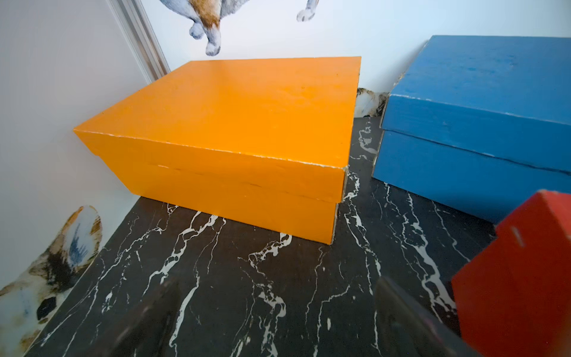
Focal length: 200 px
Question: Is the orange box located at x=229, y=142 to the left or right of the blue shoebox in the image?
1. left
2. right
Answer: 1

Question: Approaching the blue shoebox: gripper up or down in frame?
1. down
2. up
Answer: 2

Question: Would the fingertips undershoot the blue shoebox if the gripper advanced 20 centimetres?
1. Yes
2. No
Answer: 2

